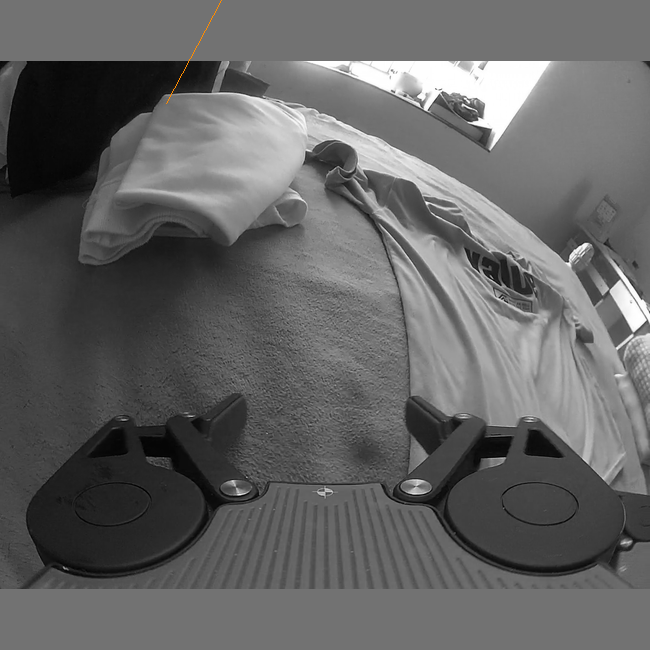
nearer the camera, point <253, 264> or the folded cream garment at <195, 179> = the folded cream garment at <195, 179>
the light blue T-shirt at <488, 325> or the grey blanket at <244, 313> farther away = the light blue T-shirt
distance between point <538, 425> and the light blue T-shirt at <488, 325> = 23.2 cm
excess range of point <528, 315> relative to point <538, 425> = 25.6 cm
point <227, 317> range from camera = 17.4 cm
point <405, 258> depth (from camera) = 27.9 cm
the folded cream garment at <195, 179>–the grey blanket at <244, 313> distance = 9.3 cm
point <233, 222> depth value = 17.7 cm
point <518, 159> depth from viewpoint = 110.6 cm
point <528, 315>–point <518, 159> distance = 131.7 cm
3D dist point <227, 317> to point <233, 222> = 6.0 cm
